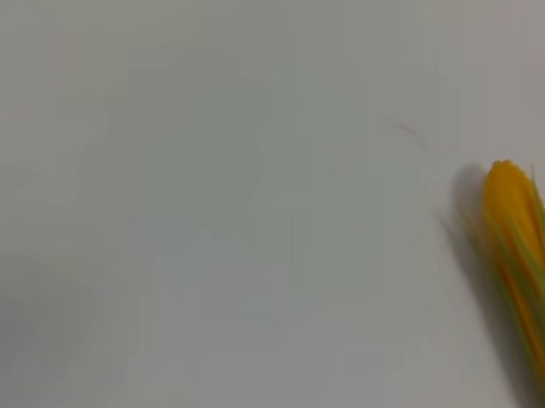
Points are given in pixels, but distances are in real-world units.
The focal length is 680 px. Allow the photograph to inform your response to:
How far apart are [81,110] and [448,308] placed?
12.19 inches

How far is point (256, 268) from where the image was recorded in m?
0.466

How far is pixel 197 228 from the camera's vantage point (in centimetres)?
48.1

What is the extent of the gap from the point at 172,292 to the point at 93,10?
264 millimetres

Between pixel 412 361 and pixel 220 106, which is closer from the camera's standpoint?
pixel 412 361

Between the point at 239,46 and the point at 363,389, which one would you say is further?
the point at 239,46

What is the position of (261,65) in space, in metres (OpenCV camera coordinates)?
(-0.009, -0.110, 0.543)

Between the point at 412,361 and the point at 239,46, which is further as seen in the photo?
the point at 239,46

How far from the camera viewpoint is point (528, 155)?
498mm

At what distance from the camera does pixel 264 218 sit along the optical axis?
1.583 feet

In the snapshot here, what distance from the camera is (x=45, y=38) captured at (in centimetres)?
56.4

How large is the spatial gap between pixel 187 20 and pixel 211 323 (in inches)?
10.27

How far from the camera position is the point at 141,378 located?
43.5cm

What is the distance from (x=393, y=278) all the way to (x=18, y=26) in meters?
0.371

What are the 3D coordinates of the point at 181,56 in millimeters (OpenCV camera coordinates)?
(-73, -119, 550)

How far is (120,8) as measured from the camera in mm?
576

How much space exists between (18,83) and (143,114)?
106 millimetres

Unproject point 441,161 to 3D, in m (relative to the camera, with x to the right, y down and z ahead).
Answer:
(0.123, -0.031, 0.498)

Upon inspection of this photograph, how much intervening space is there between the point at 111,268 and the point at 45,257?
0.047 m

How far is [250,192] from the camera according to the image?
49.2 cm

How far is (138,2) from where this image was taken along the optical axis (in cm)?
57.8
